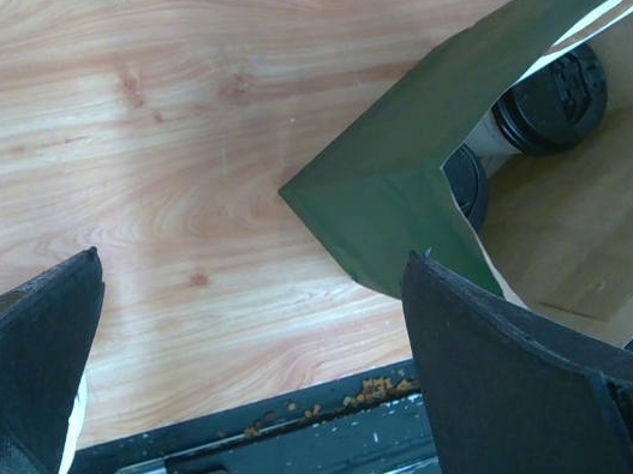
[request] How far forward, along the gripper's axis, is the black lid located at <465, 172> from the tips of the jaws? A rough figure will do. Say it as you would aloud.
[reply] Fifteen centimetres.
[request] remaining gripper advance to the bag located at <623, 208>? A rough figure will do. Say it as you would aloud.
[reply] Nine centimetres.
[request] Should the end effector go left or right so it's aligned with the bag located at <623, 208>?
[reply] Right.
